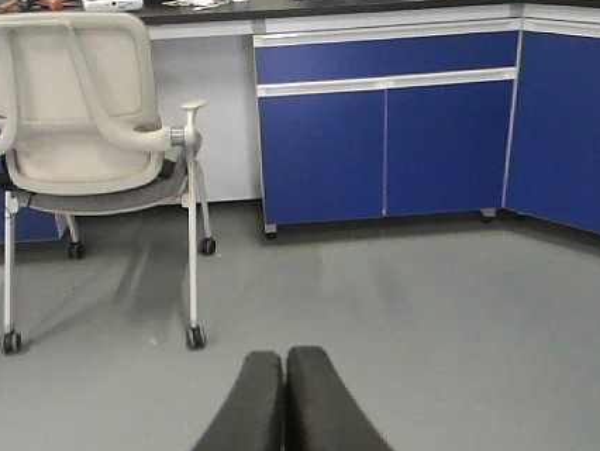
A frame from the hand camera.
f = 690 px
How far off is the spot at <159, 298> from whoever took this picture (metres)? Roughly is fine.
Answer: 2.0 m
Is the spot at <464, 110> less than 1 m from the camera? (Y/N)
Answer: N
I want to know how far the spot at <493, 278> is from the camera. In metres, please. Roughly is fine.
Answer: 2.0 m
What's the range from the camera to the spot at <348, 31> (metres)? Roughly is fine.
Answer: 2.0 m
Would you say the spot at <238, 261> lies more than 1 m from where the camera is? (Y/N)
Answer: Y
